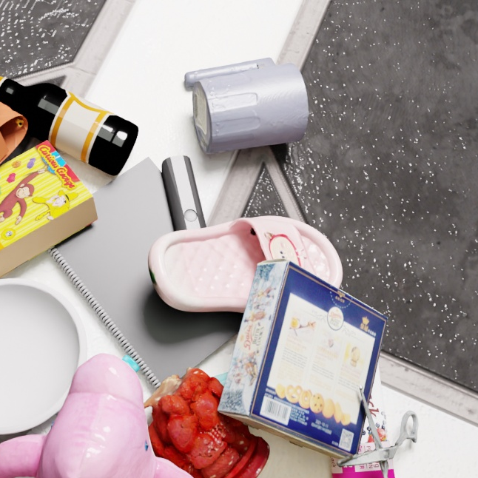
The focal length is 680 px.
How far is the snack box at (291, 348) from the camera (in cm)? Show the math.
Opposite edges: (326, 282), (284, 438)
Actual size: about 14.8 cm
Size in the image = sqrt((326 - 284)^2 + (438 - 282)^2) = 162 px
Depth = focal length * actual size / size in the image = 680 * 14.8 / 162 = 62.1 cm
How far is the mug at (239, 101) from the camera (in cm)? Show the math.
Opposite edges: (193, 115), (307, 95)
Actual size: about 12.6 cm
Size in the image = sqrt((307 - 193)^2 + (115 - 95)^2) = 116 px
Depth = focal length * actual size / size in the image = 680 * 12.6 / 116 = 73.9 cm
